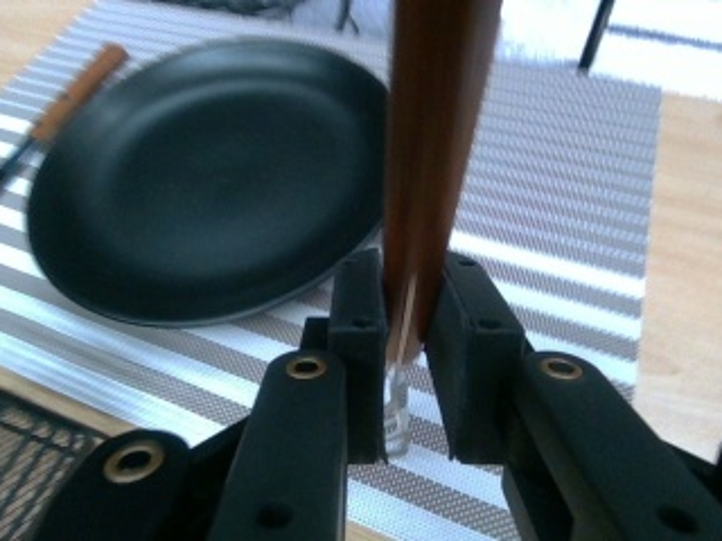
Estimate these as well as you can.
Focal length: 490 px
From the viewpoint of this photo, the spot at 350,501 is one hundred ninety-eight millimetres away.
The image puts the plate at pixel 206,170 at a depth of two hundred ninety millimetres.
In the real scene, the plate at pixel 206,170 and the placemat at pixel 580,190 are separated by two hundred fourteen millimetres, point to point.
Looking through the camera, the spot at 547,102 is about three hundred nine millimetres away.
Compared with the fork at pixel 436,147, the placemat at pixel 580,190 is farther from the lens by two hundred nine millimetres.
